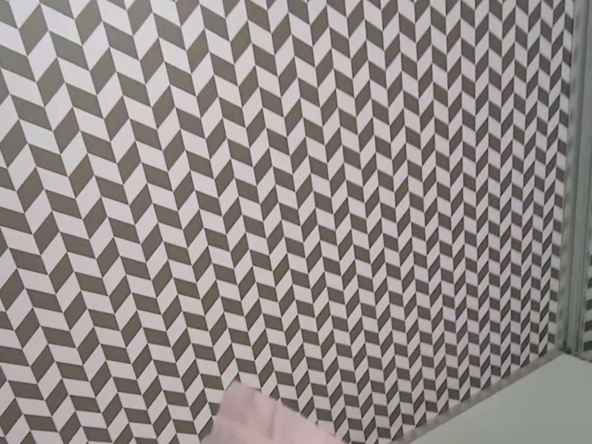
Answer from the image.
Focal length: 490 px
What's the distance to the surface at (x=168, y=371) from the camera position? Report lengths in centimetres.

Maybe 57.8 centimetres.

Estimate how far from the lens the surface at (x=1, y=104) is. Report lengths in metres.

Estimated at 0.477 metres.

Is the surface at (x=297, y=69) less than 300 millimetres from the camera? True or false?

false

